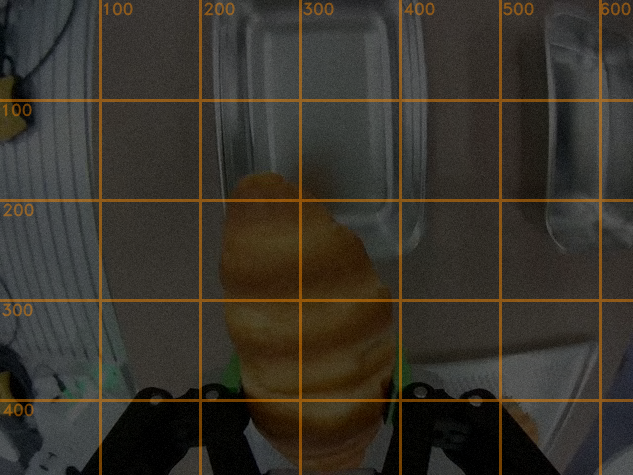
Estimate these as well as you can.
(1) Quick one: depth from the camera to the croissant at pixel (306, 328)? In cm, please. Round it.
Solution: 10
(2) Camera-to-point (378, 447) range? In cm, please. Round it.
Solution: 35
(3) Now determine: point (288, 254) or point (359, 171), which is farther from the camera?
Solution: point (359, 171)
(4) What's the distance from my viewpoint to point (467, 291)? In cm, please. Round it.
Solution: 30
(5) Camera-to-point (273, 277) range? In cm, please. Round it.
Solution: 10
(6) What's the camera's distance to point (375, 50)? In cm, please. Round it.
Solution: 24
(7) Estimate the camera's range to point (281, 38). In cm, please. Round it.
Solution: 23
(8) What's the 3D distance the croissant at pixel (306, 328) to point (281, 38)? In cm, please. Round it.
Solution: 22
